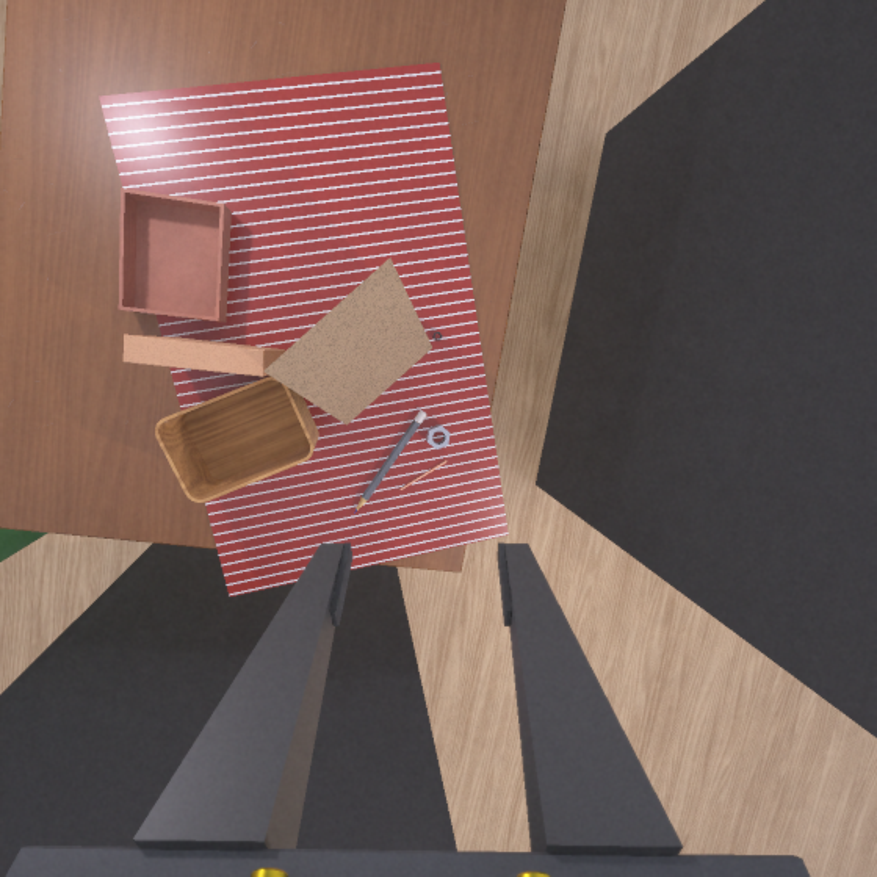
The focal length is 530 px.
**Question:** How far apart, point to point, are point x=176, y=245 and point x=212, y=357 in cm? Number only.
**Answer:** 19.6

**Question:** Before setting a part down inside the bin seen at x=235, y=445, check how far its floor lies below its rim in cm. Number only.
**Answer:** 8.5

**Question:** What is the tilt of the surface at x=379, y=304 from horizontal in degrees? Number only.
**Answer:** 63

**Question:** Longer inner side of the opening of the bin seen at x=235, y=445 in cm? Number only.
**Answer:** 12.8

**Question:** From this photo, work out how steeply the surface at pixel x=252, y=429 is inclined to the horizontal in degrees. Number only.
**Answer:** 0

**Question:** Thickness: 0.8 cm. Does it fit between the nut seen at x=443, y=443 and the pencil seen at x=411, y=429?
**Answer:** yes

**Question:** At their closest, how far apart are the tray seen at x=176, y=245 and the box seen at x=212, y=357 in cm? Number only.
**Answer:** 2.2

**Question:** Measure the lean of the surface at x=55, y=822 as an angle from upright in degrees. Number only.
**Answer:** 0

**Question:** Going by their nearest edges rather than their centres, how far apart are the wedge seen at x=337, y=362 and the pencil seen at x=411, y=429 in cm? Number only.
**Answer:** 4.5

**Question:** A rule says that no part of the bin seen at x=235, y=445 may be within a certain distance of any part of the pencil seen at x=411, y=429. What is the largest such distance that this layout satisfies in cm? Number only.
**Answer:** 8.0

